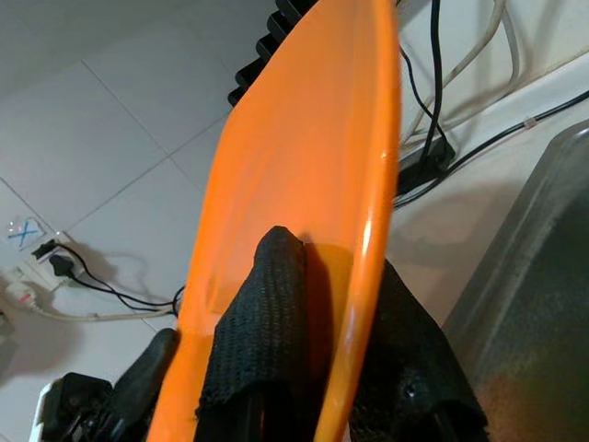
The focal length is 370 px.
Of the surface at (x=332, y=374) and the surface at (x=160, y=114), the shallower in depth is the surface at (x=332, y=374).
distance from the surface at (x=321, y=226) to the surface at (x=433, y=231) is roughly 29.6 centimetres
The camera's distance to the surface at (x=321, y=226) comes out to 10.2 centimetres.
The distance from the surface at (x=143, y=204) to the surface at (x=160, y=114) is 21.6 centimetres.
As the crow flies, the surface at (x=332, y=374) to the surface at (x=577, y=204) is 27.6 centimetres.
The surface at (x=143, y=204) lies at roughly 82.2 centimetres from the camera.
